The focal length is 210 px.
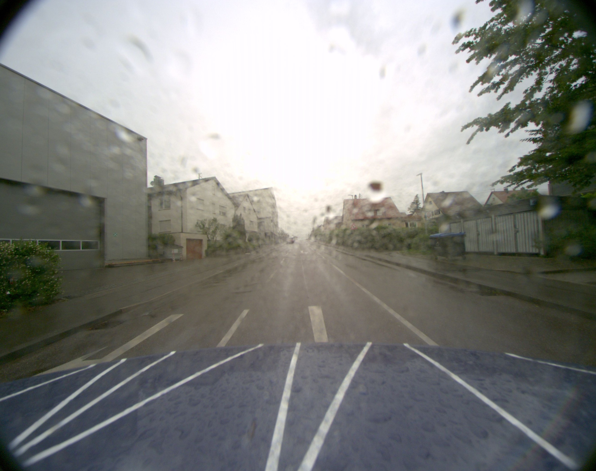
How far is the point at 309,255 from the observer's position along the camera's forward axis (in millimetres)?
17888

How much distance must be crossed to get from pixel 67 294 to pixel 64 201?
1056cm

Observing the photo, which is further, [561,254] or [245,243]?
[245,243]

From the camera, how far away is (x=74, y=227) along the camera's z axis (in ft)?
44.8

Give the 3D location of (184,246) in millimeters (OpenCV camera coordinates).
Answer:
(-11237, 872, 20575)

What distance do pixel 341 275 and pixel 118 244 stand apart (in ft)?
55.2

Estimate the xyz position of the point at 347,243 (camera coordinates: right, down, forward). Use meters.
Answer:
(6.34, 0.78, 27.70)

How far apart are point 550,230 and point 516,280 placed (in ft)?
11.7

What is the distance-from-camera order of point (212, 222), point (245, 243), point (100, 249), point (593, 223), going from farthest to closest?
1. point (212, 222)
2. point (245, 243)
3. point (100, 249)
4. point (593, 223)

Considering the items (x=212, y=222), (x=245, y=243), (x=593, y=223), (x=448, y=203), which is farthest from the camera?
(x=448, y=203)

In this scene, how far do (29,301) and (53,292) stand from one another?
442mm

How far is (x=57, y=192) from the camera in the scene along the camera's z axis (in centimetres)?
1297

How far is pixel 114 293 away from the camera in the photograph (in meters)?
6.93

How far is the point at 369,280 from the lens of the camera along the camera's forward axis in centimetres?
765

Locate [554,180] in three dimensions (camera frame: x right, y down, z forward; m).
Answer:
(8.73, -1.94, 7.14)

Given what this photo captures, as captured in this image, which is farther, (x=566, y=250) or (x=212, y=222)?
(x=212, y=222)

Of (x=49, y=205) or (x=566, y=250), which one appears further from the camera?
(x=49, y=205)

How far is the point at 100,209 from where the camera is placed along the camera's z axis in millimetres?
15002

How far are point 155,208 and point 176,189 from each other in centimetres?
417

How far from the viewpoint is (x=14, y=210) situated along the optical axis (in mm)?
11292

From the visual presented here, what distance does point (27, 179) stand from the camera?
37.8ft

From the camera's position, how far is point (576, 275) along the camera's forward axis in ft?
20.7

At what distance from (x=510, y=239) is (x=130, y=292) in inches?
585
